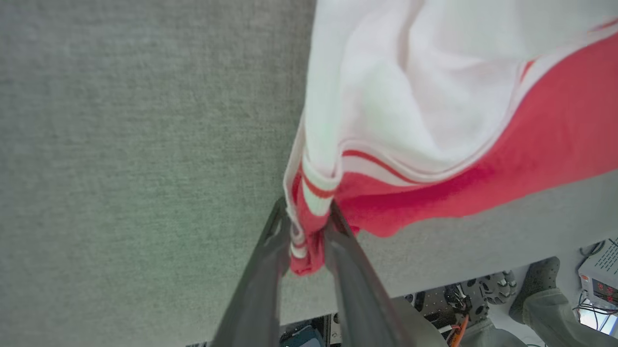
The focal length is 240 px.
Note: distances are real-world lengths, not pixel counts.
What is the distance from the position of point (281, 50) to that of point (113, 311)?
14.3 cm

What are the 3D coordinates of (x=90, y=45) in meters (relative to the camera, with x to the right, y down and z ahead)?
(-0.068, -0.037, 0.070)

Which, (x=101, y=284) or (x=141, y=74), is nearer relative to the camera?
(x=141, y=74)

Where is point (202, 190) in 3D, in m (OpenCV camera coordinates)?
(-0.042, 0.010, 0.094)

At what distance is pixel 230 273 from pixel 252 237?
0.024 meters

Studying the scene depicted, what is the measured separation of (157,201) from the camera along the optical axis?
0.305 feet

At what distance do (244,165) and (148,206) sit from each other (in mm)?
42

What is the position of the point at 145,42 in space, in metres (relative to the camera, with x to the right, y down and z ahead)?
(-0.052, -0.039, 0.073)

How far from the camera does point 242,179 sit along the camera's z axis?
9.5 cm

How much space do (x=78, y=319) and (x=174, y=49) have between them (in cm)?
13.7

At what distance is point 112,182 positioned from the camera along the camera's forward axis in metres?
0.087

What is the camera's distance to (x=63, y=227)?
9.0 centimetres

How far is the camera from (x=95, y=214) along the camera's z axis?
0.091 metres

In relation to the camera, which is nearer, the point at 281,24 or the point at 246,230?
the point at 281,24

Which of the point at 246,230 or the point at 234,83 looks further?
the point at 246,230

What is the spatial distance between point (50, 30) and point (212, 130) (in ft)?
0.183

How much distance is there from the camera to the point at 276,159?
0.094 m

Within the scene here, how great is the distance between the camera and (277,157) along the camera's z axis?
9.4 centimetres

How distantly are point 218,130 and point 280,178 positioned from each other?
3.0cm

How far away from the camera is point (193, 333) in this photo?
124 mm

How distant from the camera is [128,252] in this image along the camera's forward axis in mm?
100
